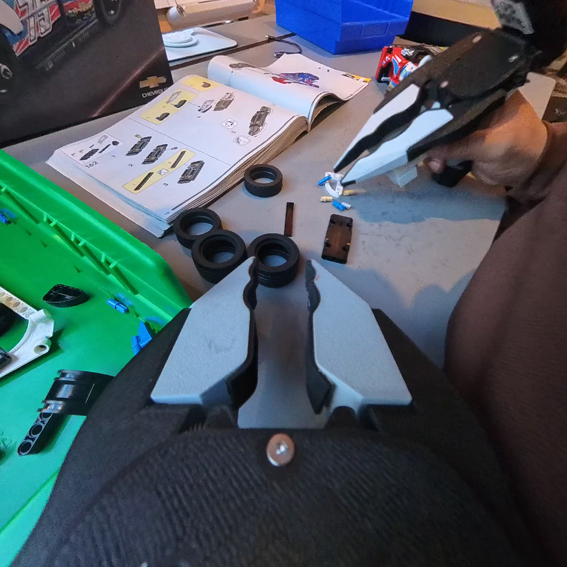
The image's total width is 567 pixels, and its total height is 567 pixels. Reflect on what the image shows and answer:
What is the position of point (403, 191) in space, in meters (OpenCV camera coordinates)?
(0.143, -0.110, 0.284)

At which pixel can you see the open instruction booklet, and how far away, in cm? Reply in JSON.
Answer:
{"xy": [172, 159], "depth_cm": 26.9}

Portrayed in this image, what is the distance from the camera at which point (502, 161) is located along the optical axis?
23.0 cm

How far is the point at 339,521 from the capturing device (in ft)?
0.134

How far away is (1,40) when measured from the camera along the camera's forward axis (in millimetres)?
240

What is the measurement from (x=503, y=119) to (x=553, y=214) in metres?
0.116

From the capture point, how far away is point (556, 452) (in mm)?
100

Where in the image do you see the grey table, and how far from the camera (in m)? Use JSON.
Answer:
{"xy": [399, 260], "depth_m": 0.226}

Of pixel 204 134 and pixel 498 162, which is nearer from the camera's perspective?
pixel 498 162

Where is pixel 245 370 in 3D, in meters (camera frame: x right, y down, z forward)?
(-0.011, 0.026, 0.071)

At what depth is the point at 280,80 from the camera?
343 millimetres

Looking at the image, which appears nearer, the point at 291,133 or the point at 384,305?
the point at 384,305

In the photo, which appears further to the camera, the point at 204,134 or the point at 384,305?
the point at 204,134

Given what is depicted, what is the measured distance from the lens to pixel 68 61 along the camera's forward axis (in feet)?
0.922

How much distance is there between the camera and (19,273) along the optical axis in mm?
189

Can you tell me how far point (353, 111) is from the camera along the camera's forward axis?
394 mm

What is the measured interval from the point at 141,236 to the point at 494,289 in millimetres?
288

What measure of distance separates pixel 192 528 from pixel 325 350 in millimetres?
51

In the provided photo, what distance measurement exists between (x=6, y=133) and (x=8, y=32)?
0.098 meters
